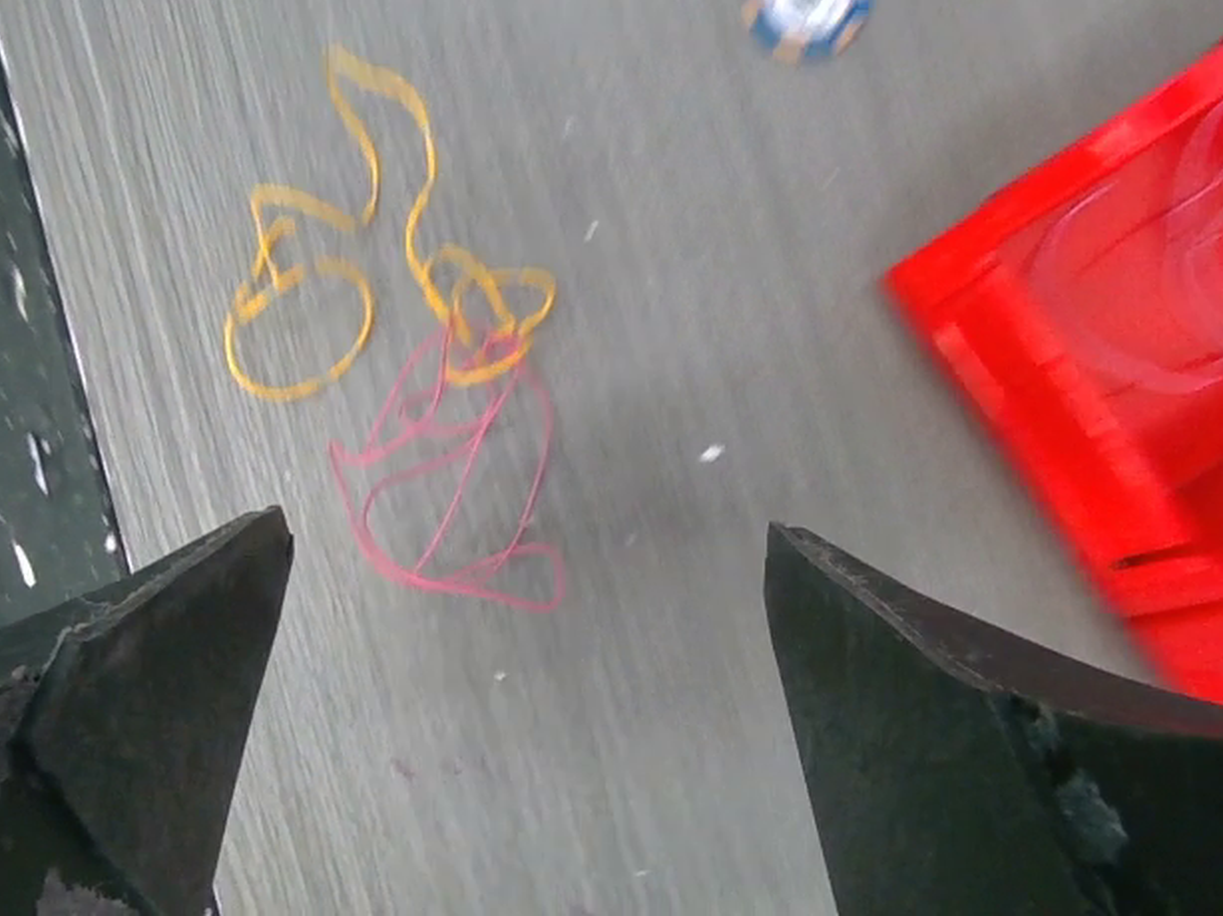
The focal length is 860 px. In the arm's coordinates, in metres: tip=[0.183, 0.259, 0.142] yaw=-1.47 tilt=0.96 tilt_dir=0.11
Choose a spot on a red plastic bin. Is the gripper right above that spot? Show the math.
Red plastic bin: pixel (1140, 307)
Going straight down, the gripper lands at: (533, 524)
Offset right in the picture: about 0.192 m
Offset up in the picture: about 0.069 m
Picture right, in the arm's axes = (cos(yaw), sin(yaw)) = (cos(-1.47), sin(-1.47)) = (0.101, -0.995)
Picture up, in the arm's axes = (-sin(yaw), cos(yaw)) = (0.995, 0.101)
Move = offset right * picture right + offset up * picture up = 0.192 * (0.101, -0.995) + 0.069 * (0.995, 0.101) = (0.088, -0.184) m
New position = tip + move = (0.183, 0.259) + (0.088, -0.184) = (0.271, 0.075) m
Distance to move = sqrt(0.088^2 + (-0.184)^2) = 0.204 m
Lined up (within 0.02 m)? 0.204 >= 0.02, so no
